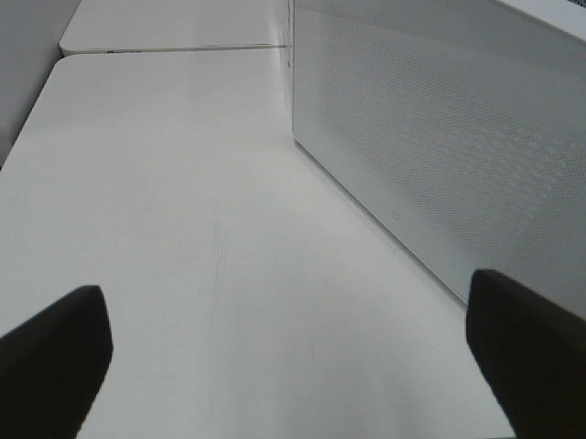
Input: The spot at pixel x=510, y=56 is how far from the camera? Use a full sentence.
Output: In this image, the depth of the spot at pixel x=510, y=56 is roughly 25.8 centimetres.
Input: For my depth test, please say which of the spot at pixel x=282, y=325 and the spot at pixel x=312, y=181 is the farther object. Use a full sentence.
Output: Between the spot at pixel x=282, y=325 and the spot at pixel x=312, y=181, the one lying at greater depth is the spot at pixel x=312, y=181.
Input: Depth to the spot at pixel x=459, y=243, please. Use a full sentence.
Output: The spot at pixel x=459, y=243 is at a depth of 36.2 centimetres.
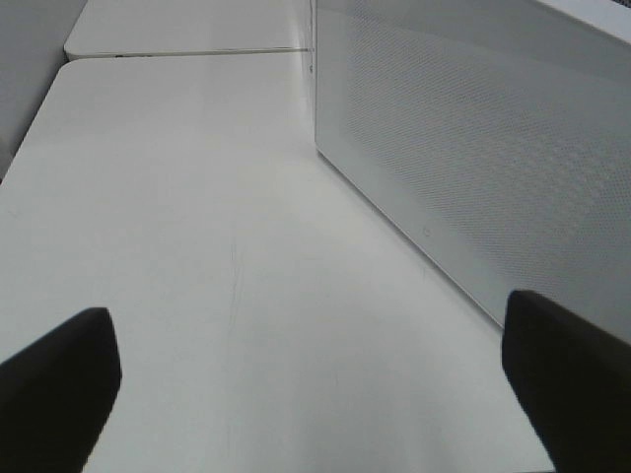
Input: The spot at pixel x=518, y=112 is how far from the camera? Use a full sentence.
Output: In this image, the depth of the spot at pixel x=518, y=112 is roughly 28.8 centimetres.
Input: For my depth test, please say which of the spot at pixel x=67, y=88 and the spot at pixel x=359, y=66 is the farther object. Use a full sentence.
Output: Between the spot at pixel x=67, y=88 and the spot at pixel x=359, y=66, the one lying at greater depth is the spot at pixel x=67, y=88.
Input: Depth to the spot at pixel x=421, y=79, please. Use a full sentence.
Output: The spot at pixel x=421, y=79 is at a depth of 34.7 centimetres.
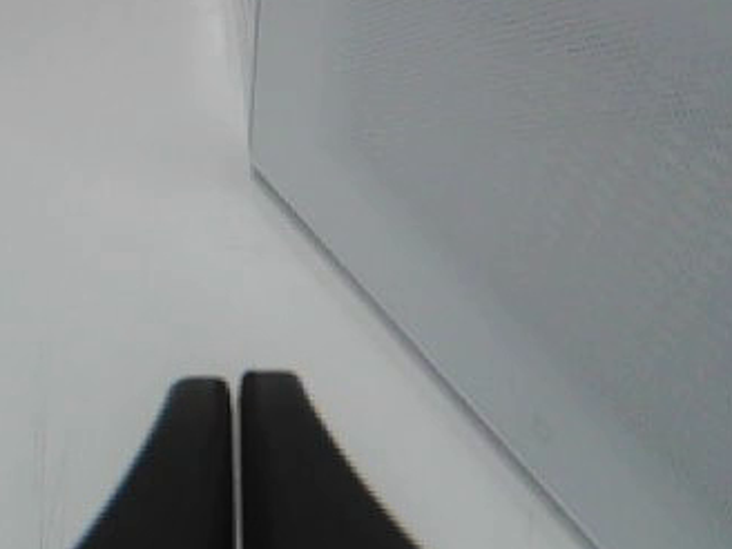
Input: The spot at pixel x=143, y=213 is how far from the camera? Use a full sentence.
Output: In this image, the depth of the spot at pixel x=143, y=213 is roughly 47.9 centimetres.
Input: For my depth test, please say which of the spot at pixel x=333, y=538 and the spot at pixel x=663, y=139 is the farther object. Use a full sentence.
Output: Between the spot at pixel x=333, y=538 and the spot at pixel x=663, y=139, the one lying at greater depth is the spot at pixel x=663, y=139.
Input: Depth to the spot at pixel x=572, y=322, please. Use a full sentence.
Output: The spot at pixel x=572, y=322 is at a depth of 35.5 centimetres.
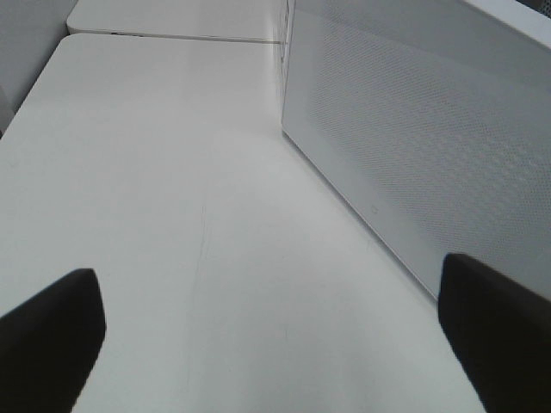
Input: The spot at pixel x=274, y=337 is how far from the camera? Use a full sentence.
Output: In this image, the depth of the spot at pixel x=274, y=337 is roughly 36.6 centimetres.
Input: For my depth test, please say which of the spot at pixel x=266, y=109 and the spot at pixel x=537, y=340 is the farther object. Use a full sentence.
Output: Between the spot at pixel x=266, y=109 and the spot at pixel x=537, y=340, the one lying at greater depth is the spot at pixel x=266, y=109.
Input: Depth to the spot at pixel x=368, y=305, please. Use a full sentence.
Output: The spot at pixel x=368, y=305 is at a depth of 39.0 centimetres.
